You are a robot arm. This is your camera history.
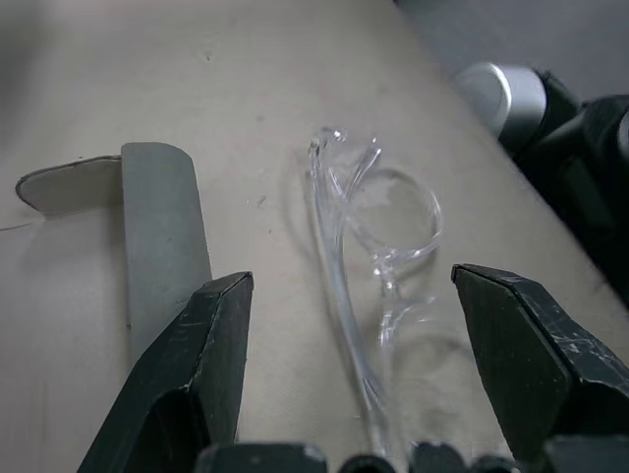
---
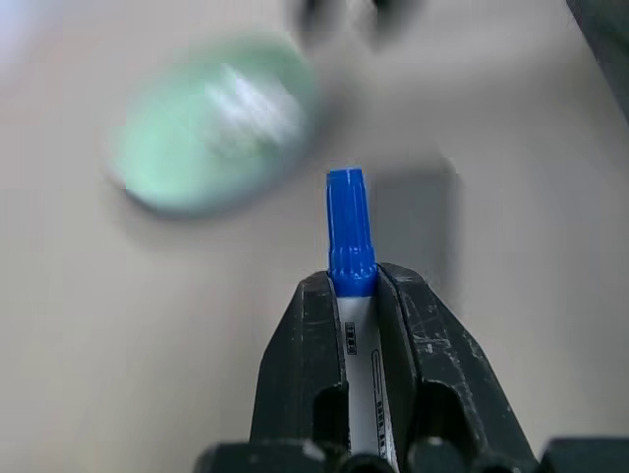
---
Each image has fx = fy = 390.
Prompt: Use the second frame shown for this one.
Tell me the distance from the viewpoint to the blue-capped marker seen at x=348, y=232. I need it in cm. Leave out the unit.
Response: 10.1

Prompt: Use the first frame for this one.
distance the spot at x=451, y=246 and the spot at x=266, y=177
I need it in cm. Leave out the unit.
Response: 7.5

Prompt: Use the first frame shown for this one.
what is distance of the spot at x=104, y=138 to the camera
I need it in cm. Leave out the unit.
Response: 15.8

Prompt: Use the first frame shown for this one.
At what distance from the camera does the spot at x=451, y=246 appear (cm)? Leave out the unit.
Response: 14.4

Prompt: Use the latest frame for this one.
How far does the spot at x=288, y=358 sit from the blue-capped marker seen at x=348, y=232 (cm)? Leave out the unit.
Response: 4.3

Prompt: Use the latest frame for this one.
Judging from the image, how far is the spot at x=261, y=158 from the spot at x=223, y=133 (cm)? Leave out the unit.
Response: 6.3

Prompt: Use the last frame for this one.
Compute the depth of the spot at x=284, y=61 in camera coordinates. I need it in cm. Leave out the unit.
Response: 36.0

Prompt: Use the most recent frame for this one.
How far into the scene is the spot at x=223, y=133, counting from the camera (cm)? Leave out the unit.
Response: 34.8

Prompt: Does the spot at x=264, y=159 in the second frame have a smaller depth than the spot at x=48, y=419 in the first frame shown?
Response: no

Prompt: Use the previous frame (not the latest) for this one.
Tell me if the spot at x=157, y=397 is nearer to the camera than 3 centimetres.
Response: no

